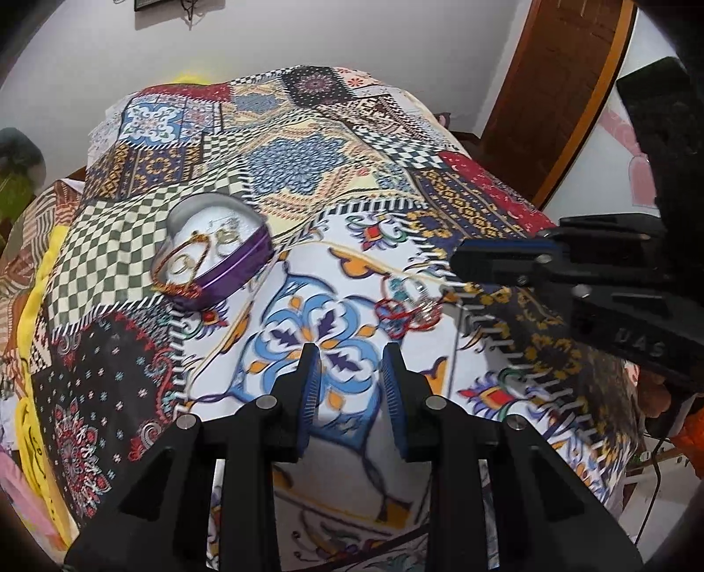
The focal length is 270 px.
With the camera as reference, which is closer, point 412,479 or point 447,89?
point 412,479

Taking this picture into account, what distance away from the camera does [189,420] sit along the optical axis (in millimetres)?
63

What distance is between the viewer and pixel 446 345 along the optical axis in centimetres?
14.5

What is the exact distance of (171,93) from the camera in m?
0.389

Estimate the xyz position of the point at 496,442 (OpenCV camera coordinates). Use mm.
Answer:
(42, 47, 62)

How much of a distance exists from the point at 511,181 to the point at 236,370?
2121 millimetres

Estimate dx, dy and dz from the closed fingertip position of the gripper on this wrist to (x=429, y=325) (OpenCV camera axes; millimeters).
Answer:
(45, -10, 23)

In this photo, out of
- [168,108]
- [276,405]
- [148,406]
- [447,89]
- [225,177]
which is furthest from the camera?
[447,89]

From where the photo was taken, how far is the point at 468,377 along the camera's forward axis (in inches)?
5.04

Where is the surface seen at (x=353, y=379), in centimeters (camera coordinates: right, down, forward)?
(0.0, 4.8, 13.0)

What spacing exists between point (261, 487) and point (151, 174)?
0.437 m

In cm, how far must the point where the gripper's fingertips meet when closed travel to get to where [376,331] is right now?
2.4

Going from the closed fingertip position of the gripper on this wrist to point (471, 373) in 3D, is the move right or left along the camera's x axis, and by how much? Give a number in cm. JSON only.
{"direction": "right", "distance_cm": 6.4}

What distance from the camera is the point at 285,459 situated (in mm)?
65

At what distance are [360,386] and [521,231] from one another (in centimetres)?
24.4

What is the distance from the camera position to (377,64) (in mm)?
1155

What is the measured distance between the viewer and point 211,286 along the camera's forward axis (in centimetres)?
17.5

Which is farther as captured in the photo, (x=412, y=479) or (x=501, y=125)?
(x=501, y=125)

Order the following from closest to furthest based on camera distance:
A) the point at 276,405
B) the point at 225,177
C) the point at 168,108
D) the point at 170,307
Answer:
the point at 276,405
the point at 170,307
the point at 225,177
the point at 168,108

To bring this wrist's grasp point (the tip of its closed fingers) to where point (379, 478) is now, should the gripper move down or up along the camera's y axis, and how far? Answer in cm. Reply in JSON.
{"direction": "down", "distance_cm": 4.5}

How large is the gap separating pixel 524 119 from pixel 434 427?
7.008 ft

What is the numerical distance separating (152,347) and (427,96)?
195.3 cm

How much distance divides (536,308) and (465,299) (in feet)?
0.226

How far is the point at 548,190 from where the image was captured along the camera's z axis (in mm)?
958

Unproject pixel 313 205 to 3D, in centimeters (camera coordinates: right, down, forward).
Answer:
(-3.7, -7.3, 24.3)

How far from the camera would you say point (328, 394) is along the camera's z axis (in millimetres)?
124

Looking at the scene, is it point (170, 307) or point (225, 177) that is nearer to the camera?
point (170, 307)
